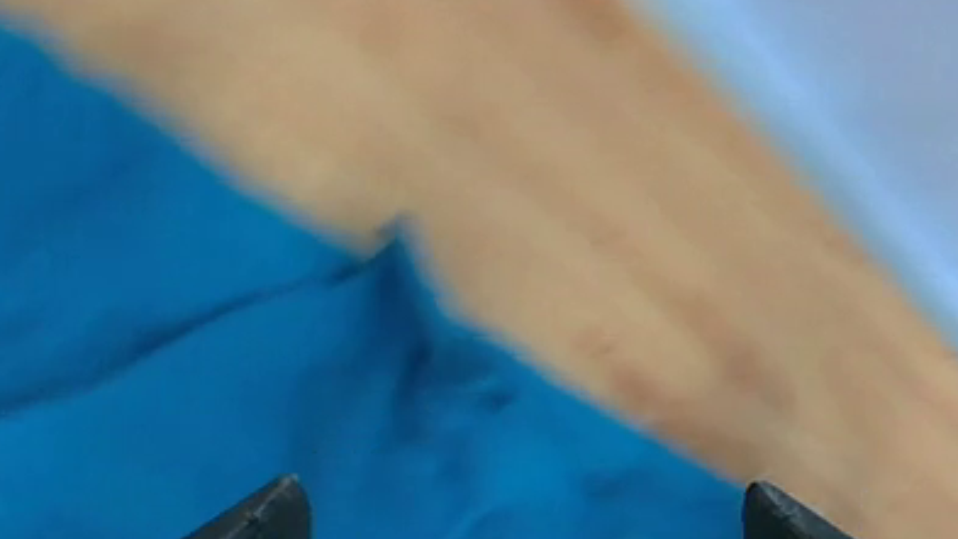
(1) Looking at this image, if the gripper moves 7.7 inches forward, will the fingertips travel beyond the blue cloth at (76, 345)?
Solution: yes
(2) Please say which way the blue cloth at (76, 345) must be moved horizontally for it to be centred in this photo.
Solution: right
